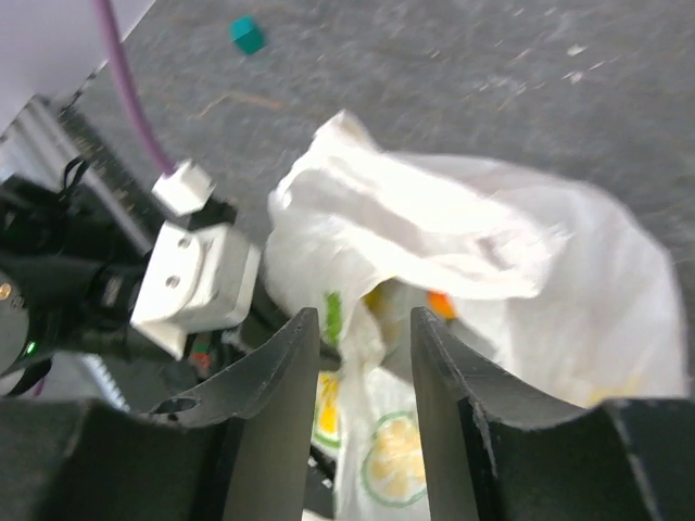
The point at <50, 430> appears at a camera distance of 0.03 meters.
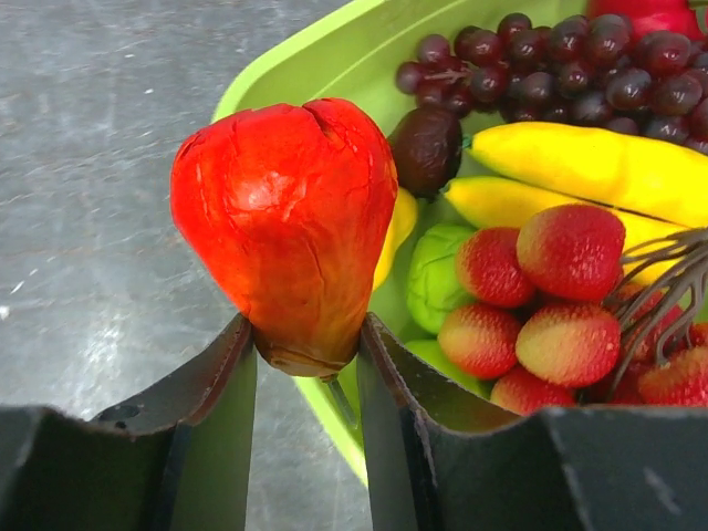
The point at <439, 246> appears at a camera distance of 0.27 meters.
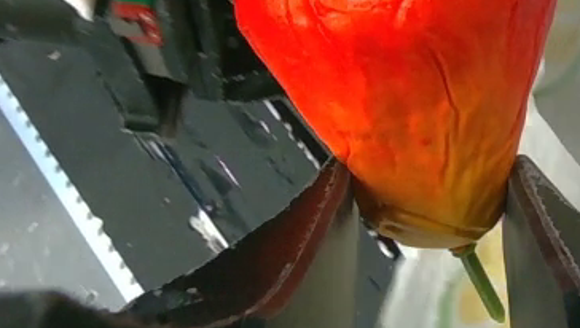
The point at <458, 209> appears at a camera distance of 0.12 meters.
